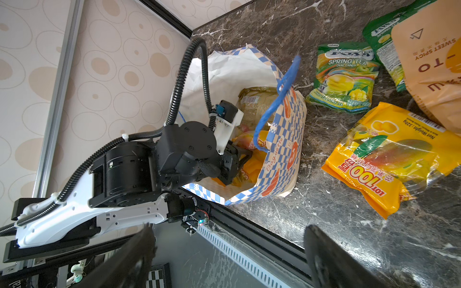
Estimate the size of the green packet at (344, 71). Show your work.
Physical size ≈ 15.4 cm
Opposite edges: (336, 109), (352, 42)
Size in pixels = √((352 − 336)² + (109 − 42)²) = 69 px
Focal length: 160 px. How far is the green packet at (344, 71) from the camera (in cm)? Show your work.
Depth = focal length × physical size / size in pixels = 160 × 15.4 / 69 = 35.7 cm
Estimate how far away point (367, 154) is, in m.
0.30
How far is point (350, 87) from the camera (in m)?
0.34
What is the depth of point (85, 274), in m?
1.03
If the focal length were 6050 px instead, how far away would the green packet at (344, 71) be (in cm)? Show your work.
Depth = focal length × physical size / size in pixels = 6050 × 15.4 / 69 = 1350.3 cm
